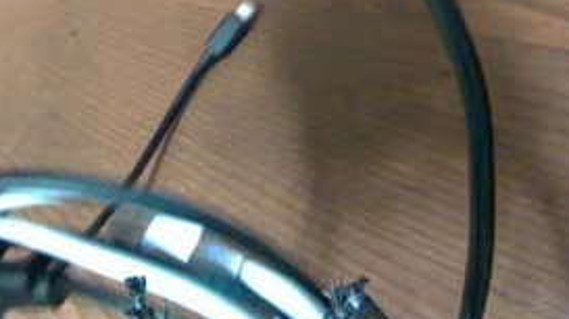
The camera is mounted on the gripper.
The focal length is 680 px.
Is the point at x=555, y=222 more remote from the camera than the point at x=440, y=86? (yes/no) no
In this picture, how far from the camera is the point at x=274, y=117? Report lengths in centimetres. Digits only. 27.3
Estimate depth: the point at x=63, y=55. Report lengths in centimetres. Digits only. 39.9
The point at x=311, y=42: how much farther than the point at x=492, y=5? Report lengths in centimetres. Digits only. 4.4
Measure how far the point at x=492, y=5 and the point at x=440, y=86 are from each other. Report lengths in centimetres. Digits only. 3.3
In the actual world, the point at x=311, y=42 is how far from the point at x=274, y=117? Report lengths in centimetres. Digits only. 3.5
